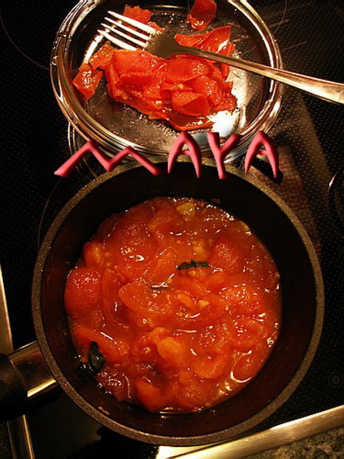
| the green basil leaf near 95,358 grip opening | 0.01 m |
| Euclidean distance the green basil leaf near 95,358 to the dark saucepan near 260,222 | 0.15 m |
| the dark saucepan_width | 0.19 m |
